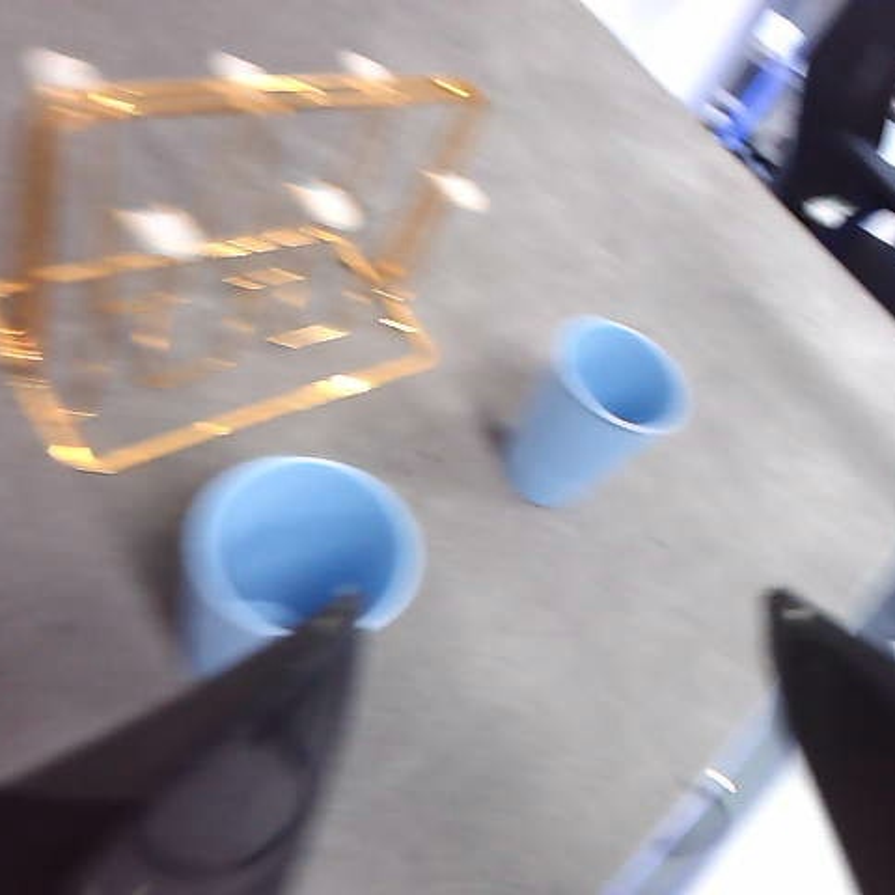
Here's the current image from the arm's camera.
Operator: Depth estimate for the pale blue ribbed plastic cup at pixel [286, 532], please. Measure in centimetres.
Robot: Depth: 38.7 centimeters.
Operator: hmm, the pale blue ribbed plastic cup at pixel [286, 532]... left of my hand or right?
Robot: Left for the pale blue ribbed plastic cup at pixel [286, 532].
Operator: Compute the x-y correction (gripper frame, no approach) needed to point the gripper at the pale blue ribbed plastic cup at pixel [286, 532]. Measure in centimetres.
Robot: The sideways and vertical offset from the gripper's axis to the pale blue ribbed plastic cup at pixel [286, 532] is 12.7 centimeters to the left and 10.0 centimeters down.
